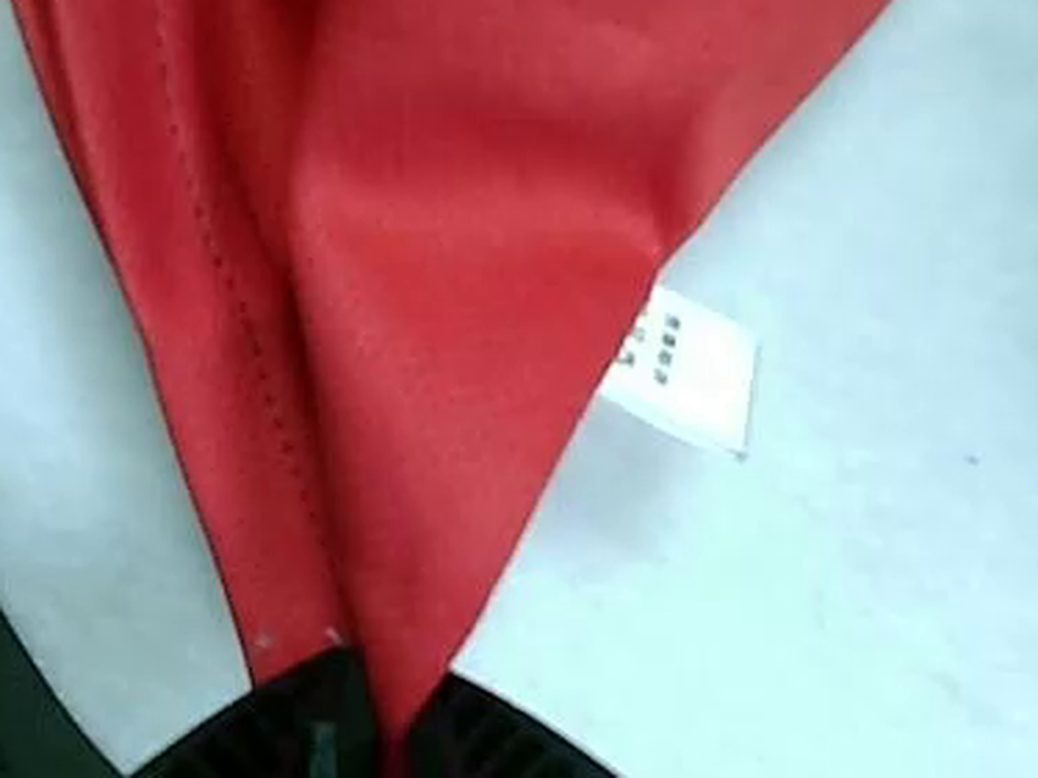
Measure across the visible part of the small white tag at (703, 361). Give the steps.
Actual size: about 1.4 cm
Opposite edges: (664, 434), (726, 319)
Apparent size = sqrt((726 - 664)^2 + (434 - 319)^2) = 131 px
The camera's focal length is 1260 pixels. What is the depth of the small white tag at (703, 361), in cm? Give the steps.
Depth = focal length * actual size / apparent size = 1260 * 1.4 / 131 = 13.5 cm
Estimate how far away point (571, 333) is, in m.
0.130
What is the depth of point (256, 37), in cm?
12.3
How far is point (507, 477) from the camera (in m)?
0.130
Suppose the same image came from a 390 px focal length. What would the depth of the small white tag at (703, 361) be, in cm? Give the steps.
Depth = focal length * actual size / apparent size = 390 * 1.4 / 131 = 4.2 cm
